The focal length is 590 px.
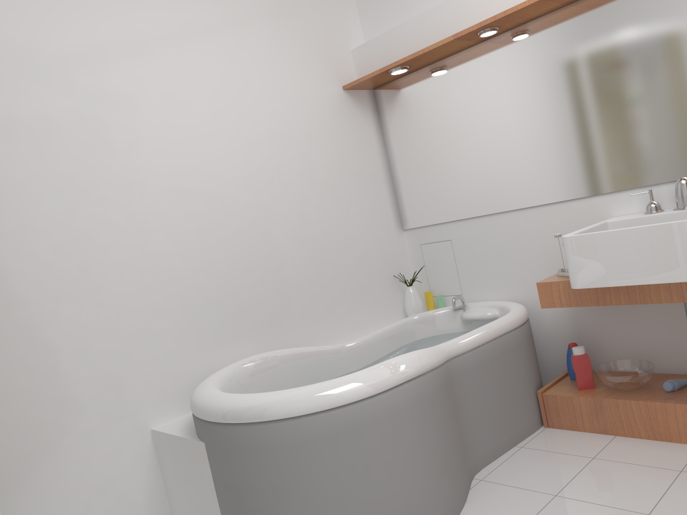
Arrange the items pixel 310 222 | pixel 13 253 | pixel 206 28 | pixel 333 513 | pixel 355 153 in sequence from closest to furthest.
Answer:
pixel 333 513 → pixel 13 253 → pixel 206 28 → pixel 310 222 → pixel 355 153

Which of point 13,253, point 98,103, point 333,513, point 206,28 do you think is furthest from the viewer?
point 206,28

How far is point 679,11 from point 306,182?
6.12 ft

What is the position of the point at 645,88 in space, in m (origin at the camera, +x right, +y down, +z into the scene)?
(1.31, -0.73, 2.58)

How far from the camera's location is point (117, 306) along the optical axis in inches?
97.3

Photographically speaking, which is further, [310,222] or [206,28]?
[310,222]

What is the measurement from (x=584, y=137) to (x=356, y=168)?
4.16 feet

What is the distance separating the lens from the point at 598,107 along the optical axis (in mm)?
2732

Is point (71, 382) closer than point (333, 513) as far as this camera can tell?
No

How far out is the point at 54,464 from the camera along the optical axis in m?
2.25

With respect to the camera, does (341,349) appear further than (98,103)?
Yes

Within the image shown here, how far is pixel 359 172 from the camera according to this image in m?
3.52

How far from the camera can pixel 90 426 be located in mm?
2352

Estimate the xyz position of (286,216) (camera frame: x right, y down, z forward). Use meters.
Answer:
(-0.30, -0.22, 3.12)

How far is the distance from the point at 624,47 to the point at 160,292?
2.30m

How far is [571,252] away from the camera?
2.39m

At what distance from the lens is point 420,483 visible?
81.8 inches

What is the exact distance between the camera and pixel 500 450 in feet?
8.72

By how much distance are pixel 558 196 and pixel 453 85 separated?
85cm

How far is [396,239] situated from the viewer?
3673 millimetres

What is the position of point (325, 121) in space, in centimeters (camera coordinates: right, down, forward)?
(-10, -77, 337)

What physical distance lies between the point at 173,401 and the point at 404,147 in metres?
1.97

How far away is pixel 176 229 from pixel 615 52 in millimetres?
2109
